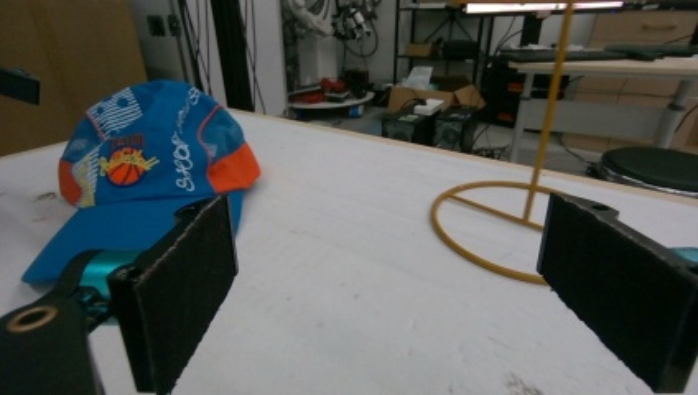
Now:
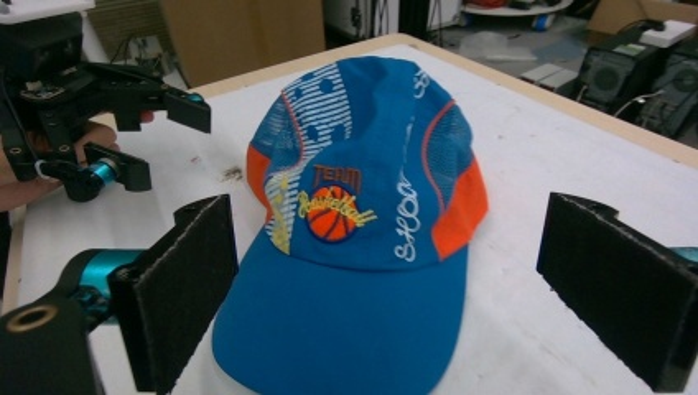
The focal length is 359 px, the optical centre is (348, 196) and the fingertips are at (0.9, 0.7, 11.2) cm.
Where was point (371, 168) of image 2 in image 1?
[151, 132]
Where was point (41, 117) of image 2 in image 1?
out of view
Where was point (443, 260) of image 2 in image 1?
[218, 193]
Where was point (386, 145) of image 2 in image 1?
[161, 118]
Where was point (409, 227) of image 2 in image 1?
[184, 167]
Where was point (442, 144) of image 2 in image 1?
[213, 129]
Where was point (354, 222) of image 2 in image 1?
[143, 167]
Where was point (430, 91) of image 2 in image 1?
[203, 100]
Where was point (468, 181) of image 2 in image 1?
[239, 154]
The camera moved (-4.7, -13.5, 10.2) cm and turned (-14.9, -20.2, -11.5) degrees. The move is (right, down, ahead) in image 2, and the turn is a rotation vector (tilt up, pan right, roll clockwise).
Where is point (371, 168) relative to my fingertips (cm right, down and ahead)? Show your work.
Same point in image 1: (151, 132)
Lens distortion: small
Corrected for the turn = (151, 132) rotated by (14.9, 20.2, 11.5) degrees = (308, 16)
Parallax in y = 16 − 168 = -152 px
Pixels from centre = 16 − 196 = -180 px
Depth = (focal length × move down − pixels from centre × move ahead) / parallax = (359 × (-13.5) − (-180) × 10.2) / (-152) = (-4846.5 − (-1836)) / (-152) = -3010.5 / (-152) = 19.8 cm
Right of the camera = (x − centre x) × depth / focal length = (371 − 348) × 19.8 / 359 = 1.3 cm
Down from the camera = (y − centre y) × depth / focal length = (168 − 196) × 19.8 / 359 = -1.5 cm
From the fingertips = (right, down, depth) − fingertips = (1.3, -1.5, 19.8) − (0.9, 0.7, 11.2) = (0.4, -2.2, 8.6) cm
Would the fingertips close on that exact spot? no
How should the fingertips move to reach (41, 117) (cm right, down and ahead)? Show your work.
Same point in image 1: out of view, so can't triangulate
Depth by eye ≈ 23.6 cm
Right of the camera ≈ -20.4 cm
Down from the camera ≈ -5.3 cm
From the fingertips = (right, down, depth) − fingertips = (-20.4, -5.3, 23.6) − (0.9, 0.7, 11.2) = (-21.3, -6.0, 12.4) cm
Would the fingertips close on that exact spot? no
